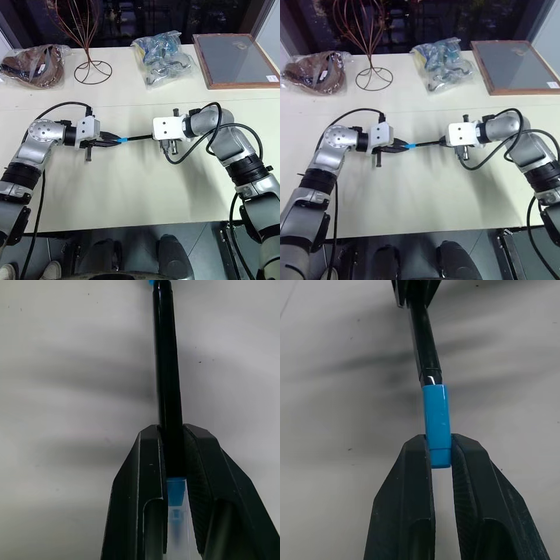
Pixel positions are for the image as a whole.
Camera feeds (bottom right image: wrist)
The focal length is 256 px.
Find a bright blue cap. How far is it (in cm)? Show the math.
Position in the image: (437, 422)
Edges: (434, 384), (440, 467)
Apparent span = sqrt((440 - 434)**2 + (467 - 384)**2) = 83 px
Actual span ~ 3.4 cm
Depth = focal length * actual span / apparent span = 256 * 3.4 / 83 = 10.5 cm
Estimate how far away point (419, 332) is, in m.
0.122
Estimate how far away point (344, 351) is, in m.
0.229
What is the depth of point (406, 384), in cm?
18.8
